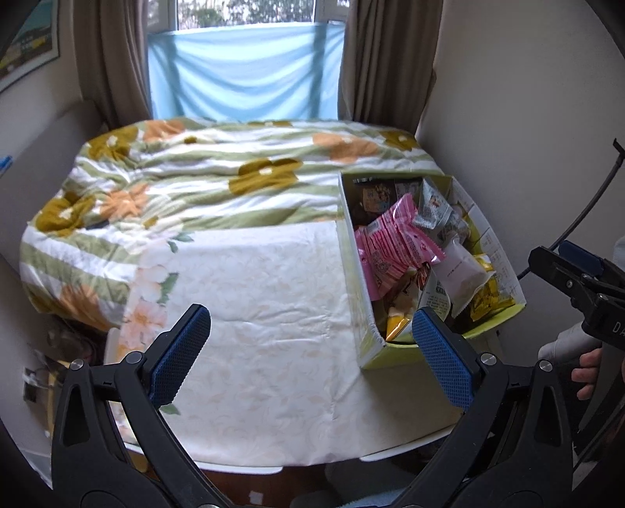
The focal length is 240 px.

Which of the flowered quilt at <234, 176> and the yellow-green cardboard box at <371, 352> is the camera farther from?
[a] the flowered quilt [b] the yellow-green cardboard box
a
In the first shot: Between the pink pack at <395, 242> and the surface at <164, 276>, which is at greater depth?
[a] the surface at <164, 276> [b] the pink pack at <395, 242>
a
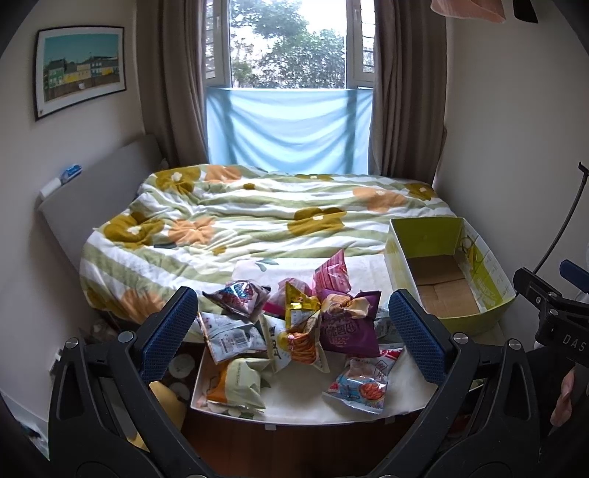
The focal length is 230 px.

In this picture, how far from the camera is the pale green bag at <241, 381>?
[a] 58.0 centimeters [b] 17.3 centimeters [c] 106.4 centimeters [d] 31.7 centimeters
d
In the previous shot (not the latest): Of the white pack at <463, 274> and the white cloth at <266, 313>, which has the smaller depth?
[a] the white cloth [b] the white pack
b
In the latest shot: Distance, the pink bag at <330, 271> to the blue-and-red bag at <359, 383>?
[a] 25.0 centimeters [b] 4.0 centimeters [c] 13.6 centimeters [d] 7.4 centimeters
a
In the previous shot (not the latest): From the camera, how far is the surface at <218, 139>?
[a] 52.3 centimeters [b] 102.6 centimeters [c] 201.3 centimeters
b
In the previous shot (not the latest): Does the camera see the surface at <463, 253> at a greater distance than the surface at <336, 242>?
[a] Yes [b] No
b
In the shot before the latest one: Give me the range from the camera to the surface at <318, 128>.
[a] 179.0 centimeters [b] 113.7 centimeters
b
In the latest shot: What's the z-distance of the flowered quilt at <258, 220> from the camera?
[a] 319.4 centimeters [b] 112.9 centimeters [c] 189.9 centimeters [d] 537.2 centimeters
b
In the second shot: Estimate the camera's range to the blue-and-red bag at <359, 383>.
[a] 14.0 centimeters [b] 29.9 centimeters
b
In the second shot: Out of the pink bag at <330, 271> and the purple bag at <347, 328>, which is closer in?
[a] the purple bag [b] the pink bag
a
